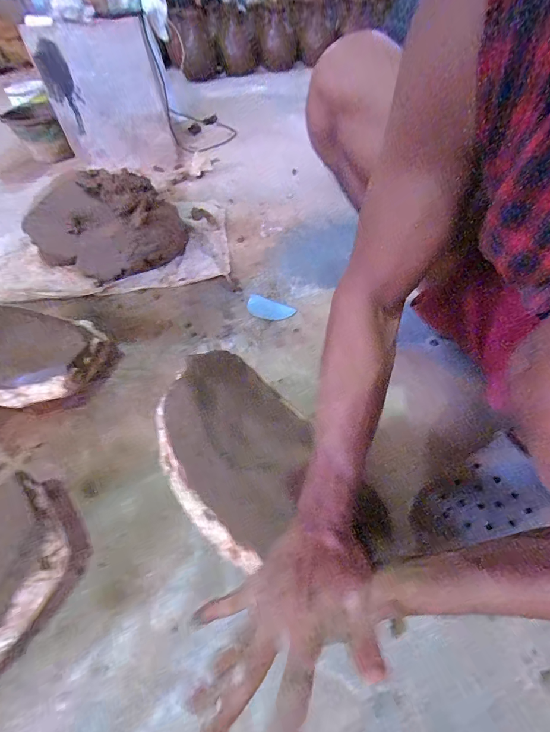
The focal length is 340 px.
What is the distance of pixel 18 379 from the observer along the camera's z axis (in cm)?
56.3

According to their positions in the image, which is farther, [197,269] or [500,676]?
[197,269]

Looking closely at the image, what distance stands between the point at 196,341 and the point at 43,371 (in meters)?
0.272

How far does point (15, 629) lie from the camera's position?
367 millimetres

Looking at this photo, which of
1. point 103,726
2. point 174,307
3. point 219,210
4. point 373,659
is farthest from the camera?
point 219,210

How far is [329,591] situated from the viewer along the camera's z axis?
11.29 inches

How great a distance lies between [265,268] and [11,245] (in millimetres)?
764

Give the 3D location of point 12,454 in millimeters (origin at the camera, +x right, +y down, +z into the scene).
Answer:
(-426, 144, 556)

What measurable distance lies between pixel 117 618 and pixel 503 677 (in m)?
0.436

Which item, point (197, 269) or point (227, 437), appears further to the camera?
point (197, 269)

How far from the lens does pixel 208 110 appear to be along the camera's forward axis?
1725mm

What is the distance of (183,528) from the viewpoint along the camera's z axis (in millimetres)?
468

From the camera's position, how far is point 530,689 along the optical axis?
0.357 meters

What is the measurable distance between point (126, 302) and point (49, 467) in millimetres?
407

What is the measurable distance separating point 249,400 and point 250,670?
0.304 metres

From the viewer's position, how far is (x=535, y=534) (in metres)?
0.325

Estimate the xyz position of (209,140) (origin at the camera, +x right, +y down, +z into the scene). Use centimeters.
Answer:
(-28.6, -99.0, 150.8)

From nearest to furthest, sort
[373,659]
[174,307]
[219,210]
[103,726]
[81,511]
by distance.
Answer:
[373,659], [103,726], [81,511], [174,307], [219,210]

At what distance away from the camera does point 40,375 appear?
0.557 metres

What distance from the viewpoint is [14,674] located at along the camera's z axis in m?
0.383

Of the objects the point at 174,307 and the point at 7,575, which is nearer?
the point at 7,575

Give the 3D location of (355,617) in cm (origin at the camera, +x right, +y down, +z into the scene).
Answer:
(6.3, 19.7, 26.8)

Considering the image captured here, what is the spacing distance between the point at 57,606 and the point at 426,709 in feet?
1.422
